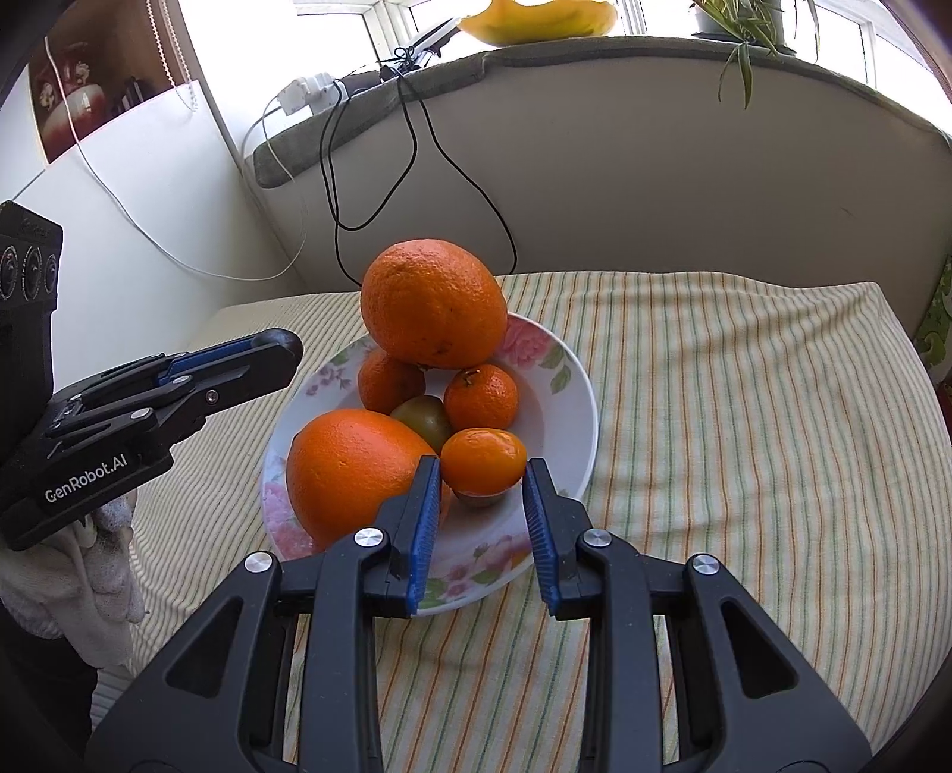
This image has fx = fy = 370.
Distance from camera: which is greater, the small orange at (481, 462) or the floral bowl?
the floral bowl
